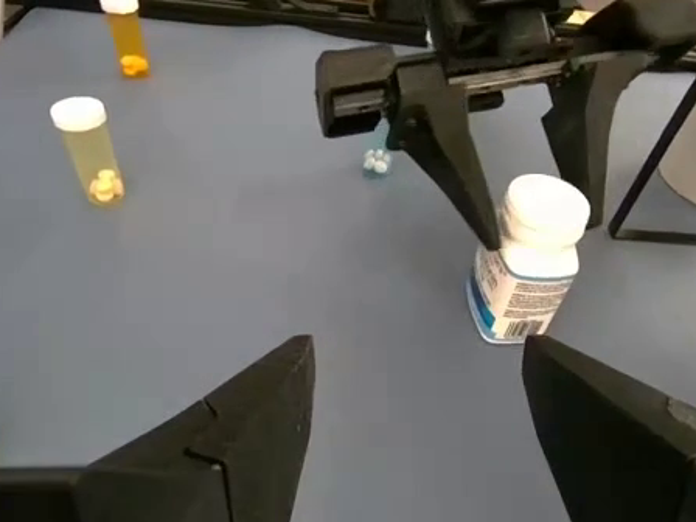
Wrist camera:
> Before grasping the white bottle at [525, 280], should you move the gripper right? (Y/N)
Y
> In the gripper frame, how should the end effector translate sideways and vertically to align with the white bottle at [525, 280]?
5.6 centimeters right and 2.9 centimeters down
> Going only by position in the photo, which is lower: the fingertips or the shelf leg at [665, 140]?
The fingertips
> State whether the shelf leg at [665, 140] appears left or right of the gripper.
Right
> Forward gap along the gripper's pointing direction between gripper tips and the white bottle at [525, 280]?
Approx. 12.6 centimeters
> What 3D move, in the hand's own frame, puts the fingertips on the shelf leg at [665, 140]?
15.8 centimeters right, 2.7 centimeters up and 21.4 centimeters forward
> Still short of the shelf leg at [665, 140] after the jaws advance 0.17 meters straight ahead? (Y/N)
Y
